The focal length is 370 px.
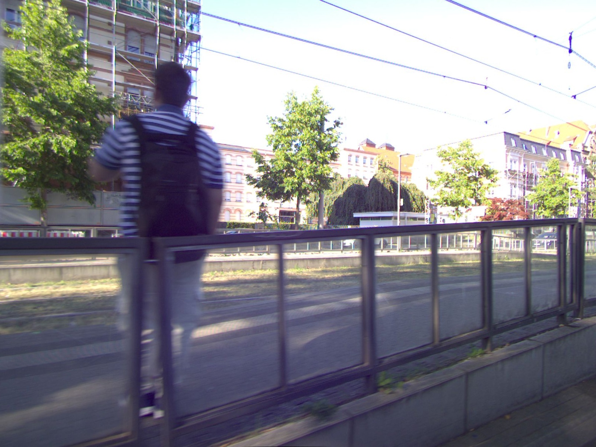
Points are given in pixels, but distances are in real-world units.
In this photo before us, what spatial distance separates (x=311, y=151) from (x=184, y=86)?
23.1 metres

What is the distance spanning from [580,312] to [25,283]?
9.57 m

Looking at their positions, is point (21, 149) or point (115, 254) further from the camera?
point (21, 149)

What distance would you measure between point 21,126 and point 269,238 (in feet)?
77.5

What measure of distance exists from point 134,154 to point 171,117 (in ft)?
0.95

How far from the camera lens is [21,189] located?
65.1 feet

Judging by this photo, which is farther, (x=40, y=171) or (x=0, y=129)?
(x=0, y=129)

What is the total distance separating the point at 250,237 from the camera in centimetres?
178

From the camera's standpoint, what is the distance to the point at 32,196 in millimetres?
18059

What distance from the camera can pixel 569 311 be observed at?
3666mm

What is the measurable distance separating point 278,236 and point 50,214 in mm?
23377

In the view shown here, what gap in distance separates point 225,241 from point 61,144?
18.5m

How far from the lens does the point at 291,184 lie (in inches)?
969

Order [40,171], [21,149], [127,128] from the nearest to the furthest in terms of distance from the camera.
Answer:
[127,128] < [21,149] < [40,171]

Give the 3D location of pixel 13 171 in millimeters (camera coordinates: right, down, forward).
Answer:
(-12684, -2232, 16039)

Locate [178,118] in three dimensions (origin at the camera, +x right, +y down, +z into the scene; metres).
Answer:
(-0.58, -0.49, 1.78)

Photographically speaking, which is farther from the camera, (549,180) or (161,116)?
(549,180)

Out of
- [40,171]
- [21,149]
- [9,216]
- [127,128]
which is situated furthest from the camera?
[9,216]

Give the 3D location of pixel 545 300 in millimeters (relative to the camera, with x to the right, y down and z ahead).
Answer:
(2309, 694, 3477)

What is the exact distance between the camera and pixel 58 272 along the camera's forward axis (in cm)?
854

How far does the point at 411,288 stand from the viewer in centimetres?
478

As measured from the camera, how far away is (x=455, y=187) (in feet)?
118

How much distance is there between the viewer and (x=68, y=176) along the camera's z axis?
18.3m
